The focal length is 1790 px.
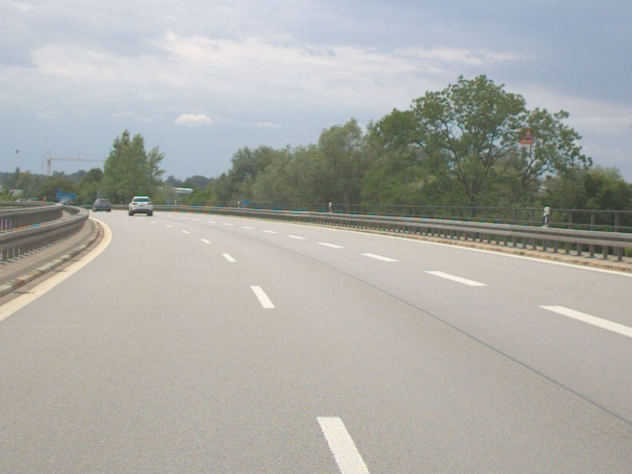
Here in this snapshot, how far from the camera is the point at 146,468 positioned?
10050 millimetres

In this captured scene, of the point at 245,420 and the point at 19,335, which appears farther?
the point at 19,335

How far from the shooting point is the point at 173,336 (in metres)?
19.2

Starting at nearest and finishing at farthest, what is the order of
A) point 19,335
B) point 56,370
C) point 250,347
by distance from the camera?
point 56,370
point 250,347
point 19,335

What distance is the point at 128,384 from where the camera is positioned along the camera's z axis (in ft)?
47.1

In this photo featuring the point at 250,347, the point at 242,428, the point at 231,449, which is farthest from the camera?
the point at 250,347

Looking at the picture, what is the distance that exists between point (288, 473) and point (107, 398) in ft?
12.4

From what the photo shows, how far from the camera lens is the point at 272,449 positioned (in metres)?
10.7

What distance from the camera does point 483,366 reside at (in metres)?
16.0

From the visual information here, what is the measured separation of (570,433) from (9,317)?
11.4 m

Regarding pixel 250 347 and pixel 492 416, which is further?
pixel 250 347

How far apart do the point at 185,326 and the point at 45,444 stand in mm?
9172

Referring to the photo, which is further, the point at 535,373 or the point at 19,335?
the point at 19,335

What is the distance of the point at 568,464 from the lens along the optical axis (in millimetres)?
10240

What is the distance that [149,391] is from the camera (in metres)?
13.9

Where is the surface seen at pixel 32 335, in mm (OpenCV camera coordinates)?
(-2991, 1034, 18818)

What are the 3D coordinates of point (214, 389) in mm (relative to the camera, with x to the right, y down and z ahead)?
(-792, 1180, 13920)

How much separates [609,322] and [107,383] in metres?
8.68

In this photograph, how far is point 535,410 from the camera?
12726 mm

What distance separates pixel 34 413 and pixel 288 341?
6.19 meters

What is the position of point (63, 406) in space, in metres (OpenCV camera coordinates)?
(-1.82, 1.21, 12.93)

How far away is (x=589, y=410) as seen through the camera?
1278cm

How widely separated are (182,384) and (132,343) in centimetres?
390
